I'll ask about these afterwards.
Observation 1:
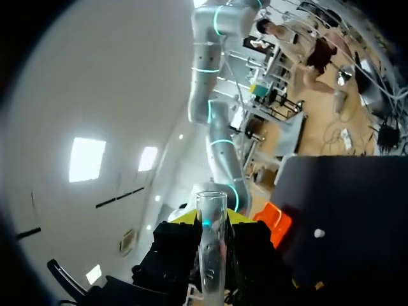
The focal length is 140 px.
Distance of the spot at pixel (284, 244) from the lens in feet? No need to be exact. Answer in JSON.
{"answer_ft": 1}
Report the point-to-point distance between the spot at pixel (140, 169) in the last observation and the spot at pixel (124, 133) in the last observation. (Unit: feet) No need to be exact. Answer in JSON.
{"answer_ft": 4}
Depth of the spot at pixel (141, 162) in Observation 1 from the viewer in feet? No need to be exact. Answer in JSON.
{"answer_ft": 9}
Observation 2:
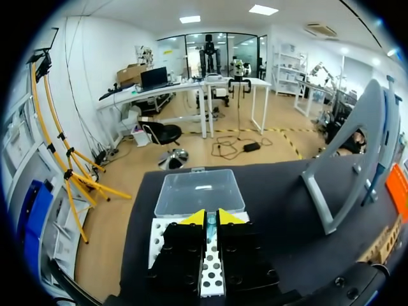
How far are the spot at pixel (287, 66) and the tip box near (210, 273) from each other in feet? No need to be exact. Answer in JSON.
{"answer_ft": 16}
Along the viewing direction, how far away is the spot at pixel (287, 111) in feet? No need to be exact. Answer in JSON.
{"answer_ft": 8}
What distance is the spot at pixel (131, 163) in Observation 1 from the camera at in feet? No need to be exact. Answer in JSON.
{"answer_ft": 8}
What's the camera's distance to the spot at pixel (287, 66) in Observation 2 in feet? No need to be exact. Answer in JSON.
{"answer_ft": 10}
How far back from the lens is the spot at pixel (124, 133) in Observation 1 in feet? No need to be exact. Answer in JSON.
{"answer_ft": 6}
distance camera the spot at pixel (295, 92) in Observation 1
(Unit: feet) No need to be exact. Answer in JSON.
{"answer_ft": 8}
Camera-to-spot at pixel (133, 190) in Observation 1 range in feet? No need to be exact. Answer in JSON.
{"answer_ft": 9}
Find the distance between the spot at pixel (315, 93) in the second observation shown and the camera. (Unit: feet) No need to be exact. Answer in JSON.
{"answer_ft": 10}
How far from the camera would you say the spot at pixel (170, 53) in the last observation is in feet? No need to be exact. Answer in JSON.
{"answer_ft": 13}
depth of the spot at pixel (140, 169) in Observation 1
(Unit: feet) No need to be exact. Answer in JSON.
{"answer_ft": 9}
